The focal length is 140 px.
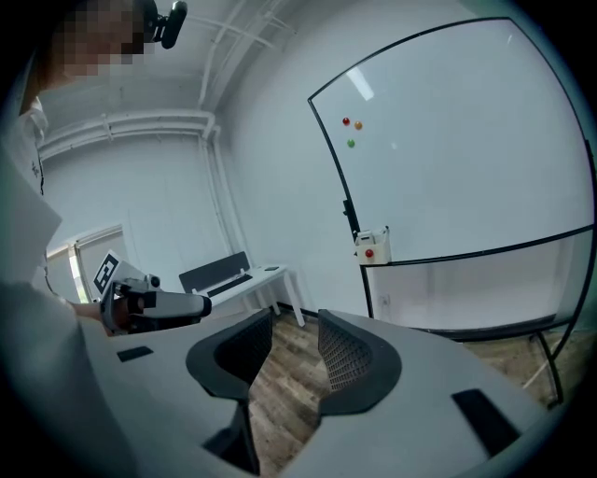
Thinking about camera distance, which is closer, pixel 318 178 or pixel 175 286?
pixel 318 178

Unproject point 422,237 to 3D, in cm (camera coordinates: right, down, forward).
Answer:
(47.6, -0.9, 42.9)

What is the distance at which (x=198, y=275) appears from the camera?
4.189ft

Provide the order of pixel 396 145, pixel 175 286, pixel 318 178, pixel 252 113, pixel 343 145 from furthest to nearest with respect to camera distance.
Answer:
pixel 252 113
pixel 175 286
pixel 318 178
pixel 343 145
pixel 396 145

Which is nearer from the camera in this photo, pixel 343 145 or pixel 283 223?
pixel 343 145

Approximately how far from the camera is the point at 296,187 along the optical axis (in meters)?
1.22

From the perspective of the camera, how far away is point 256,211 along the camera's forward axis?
1.72 metres

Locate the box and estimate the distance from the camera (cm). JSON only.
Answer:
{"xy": [370, 246], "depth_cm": 48.8}

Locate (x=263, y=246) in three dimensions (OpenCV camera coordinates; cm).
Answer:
(-42.3, 7.7, 178.8)

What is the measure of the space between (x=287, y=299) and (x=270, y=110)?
2.20 meters

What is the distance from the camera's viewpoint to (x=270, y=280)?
51.32 inches

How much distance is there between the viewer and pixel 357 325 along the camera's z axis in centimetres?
7.4

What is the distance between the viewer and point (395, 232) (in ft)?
1.62

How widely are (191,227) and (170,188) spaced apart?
0.55 m

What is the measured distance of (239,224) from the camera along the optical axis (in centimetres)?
177.2

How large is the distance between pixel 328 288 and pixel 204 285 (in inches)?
50.17

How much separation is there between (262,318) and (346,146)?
2.235 ft

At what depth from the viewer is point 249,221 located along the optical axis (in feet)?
6.13
